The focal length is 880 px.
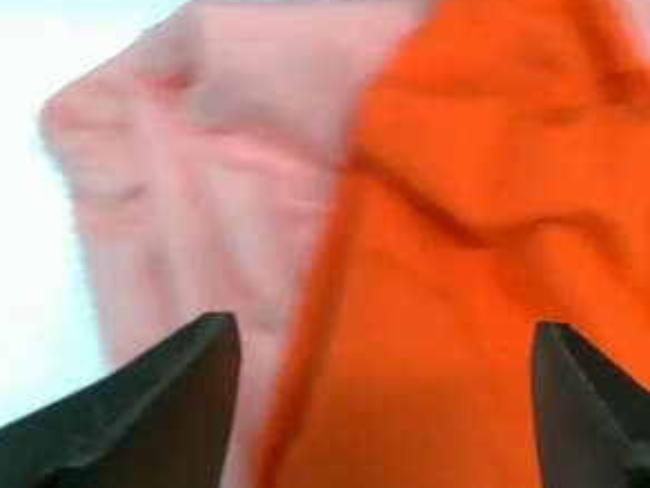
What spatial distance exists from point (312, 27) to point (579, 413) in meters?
0.190

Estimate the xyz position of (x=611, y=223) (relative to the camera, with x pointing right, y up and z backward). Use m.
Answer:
(0.083, 0.006, -0.247)

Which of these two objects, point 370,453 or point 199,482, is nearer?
point 199,482

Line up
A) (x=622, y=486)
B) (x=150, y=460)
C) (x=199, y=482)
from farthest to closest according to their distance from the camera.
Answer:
1. (x=199, y=482)
2. (x=150, y=460)
3. (x=622, y=486)

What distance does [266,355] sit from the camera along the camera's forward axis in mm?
271

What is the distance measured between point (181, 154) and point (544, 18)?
126 millimetres

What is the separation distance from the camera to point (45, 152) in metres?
0.308

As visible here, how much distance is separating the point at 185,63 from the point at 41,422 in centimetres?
19.2

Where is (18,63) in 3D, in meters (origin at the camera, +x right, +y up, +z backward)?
(-0.105, 0.062, -0.312)

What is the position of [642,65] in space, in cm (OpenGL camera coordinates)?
(11.2, 6.3, -29.8)

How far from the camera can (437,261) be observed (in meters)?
0.258

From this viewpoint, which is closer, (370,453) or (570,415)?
(570,415)

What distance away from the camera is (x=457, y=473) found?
0.254 metres

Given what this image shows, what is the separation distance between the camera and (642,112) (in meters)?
0.253

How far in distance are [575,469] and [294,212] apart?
0.175 metres

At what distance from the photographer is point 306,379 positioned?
258 mm

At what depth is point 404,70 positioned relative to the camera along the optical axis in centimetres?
27.3

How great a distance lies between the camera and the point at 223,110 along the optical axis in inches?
10.79

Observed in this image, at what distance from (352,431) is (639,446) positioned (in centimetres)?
16.8

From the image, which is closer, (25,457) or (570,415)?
(25,457)

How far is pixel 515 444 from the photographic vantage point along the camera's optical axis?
10.08 inches

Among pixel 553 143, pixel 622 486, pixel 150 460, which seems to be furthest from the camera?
pixel 553 143
